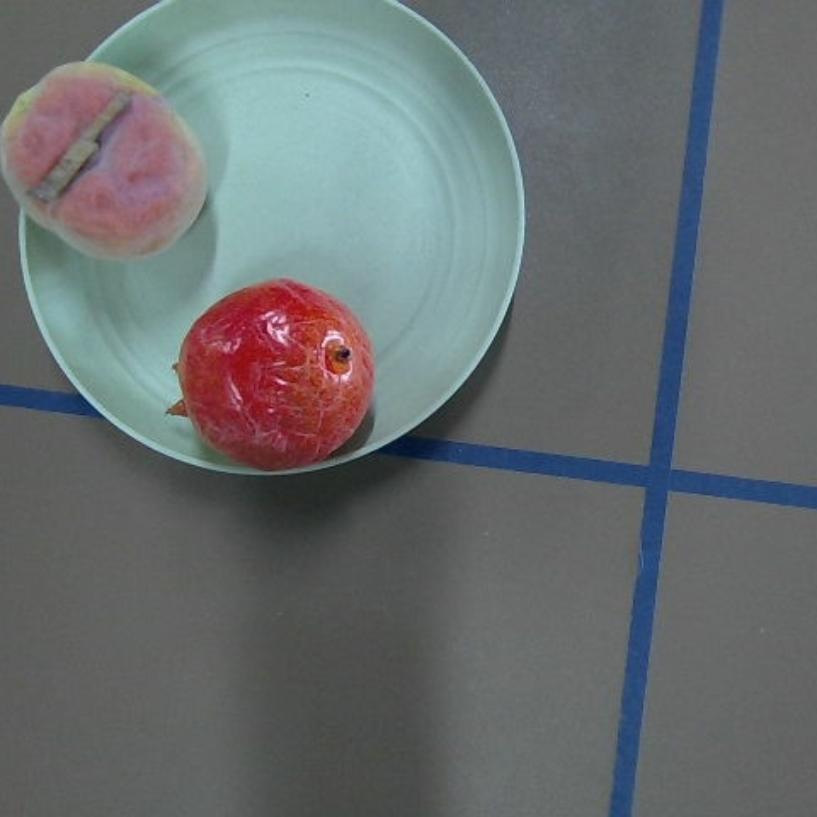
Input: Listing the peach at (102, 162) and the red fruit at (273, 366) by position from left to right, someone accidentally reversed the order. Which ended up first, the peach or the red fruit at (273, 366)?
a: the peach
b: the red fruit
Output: b
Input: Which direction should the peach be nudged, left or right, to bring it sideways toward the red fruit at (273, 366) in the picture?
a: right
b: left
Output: a
